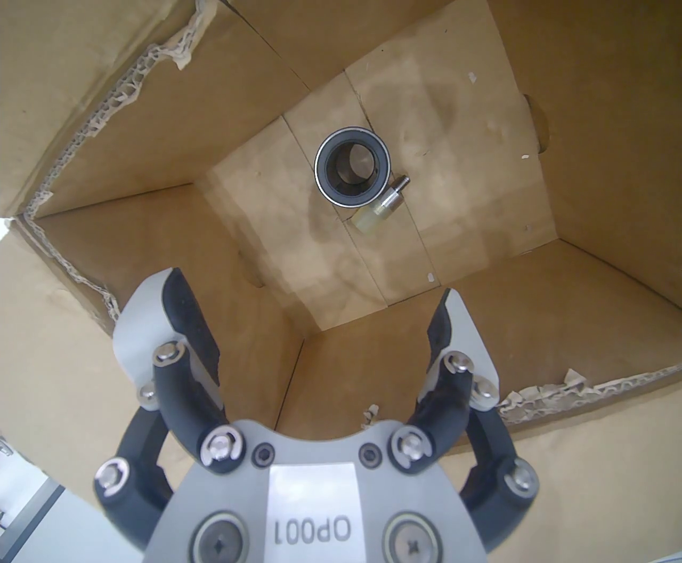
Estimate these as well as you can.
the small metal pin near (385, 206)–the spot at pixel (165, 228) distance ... 18.4 cm.
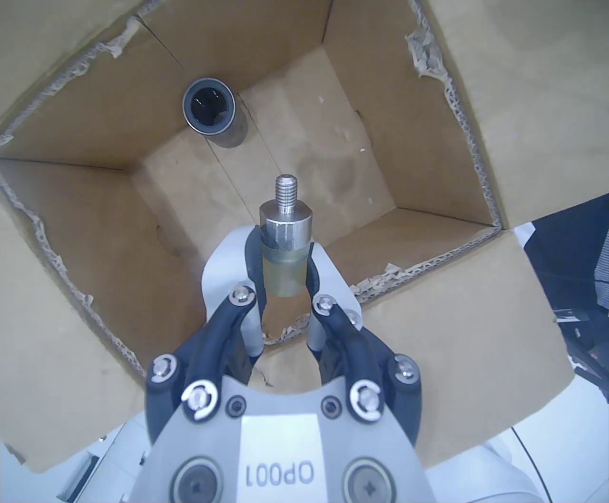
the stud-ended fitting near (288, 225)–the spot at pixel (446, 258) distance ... 12.2 cm.
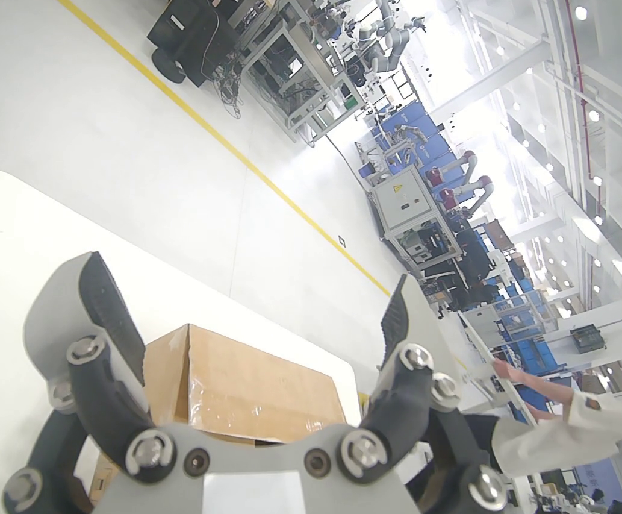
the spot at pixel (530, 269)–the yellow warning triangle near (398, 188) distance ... 506.7 cm.
